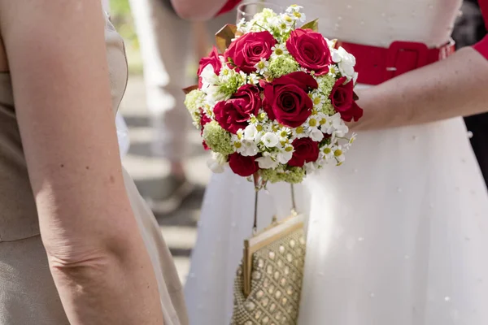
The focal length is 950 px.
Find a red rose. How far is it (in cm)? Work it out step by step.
Pixel: (289, 98)
Edge pixels: (276, 119), (305, 72)
Apparent size = sqrt((305 - 276)^2 + (119 - 72)^2) = 55 px
Actual size ≈ 6.9 cm
Distance = focal length * actual size / apparent size = 950 * 6.9 / 55 = 119.2 cm
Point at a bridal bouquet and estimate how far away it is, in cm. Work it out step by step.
Pixel: (275, 98)
Edge pixels: (265, 181), (286, 9)
Apparent size = sqrt((286 - 265)^2 + (181 - 9)^2) = 173 px
Actual size ≈ 22.4 cm
Distance = focal length * actual size / apparent size = 950 * 22.4 / 173 = 123.0 cm
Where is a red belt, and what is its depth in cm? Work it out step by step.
Pixel: (393, 58)
Edge pixels: (356, 62), (454, 51)
Apparent size = sqrt((454 - 356)^2 + (62 - 51)^2) = 99 px
Actual size ≈ 14.5 cm
Distance = focal length * actual size / apparent size = 950 * 14.5 / 99 = 139.1 cm
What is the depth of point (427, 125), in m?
1.427
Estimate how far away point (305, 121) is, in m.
1.209
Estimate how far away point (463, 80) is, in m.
1.336
